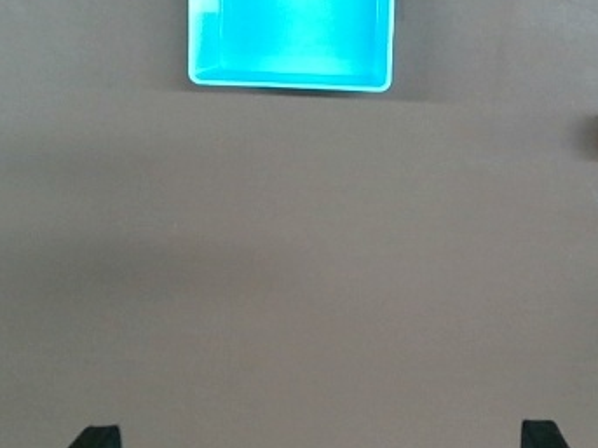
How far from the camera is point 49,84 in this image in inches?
22.10

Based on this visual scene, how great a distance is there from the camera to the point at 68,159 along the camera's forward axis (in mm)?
575

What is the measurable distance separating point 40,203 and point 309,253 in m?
0.227

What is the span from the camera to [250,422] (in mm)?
619

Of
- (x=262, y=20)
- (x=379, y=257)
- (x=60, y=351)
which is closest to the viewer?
(x=262, y=20)

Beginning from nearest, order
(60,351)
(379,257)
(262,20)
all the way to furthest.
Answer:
(262,20) < (379,257) < (60,351)

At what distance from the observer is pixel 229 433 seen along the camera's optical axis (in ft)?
2.041

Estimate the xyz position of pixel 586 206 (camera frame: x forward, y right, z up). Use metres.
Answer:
(0.553, 0.244, 0.015)

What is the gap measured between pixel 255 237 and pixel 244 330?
0.083 m

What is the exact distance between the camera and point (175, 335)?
60.4 centimetres

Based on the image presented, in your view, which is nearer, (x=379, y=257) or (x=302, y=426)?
(x=379, y=257)

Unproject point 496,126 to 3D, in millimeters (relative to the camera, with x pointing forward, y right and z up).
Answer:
(543, 163, 81)

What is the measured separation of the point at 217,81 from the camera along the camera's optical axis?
1.597 ft

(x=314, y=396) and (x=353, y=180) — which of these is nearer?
(x=353, y=180)

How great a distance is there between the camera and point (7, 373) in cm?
62.3

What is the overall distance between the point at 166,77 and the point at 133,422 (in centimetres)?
30.5

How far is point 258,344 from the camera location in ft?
1.971

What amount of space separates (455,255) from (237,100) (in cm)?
22.4

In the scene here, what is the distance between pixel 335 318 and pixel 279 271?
2.50 inches

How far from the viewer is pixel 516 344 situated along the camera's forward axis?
0.585 m

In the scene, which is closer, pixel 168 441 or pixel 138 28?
pixel 138 28

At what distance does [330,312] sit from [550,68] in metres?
0.276

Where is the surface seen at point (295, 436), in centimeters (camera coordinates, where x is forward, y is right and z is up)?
(61.9, -0.2, -18.9)
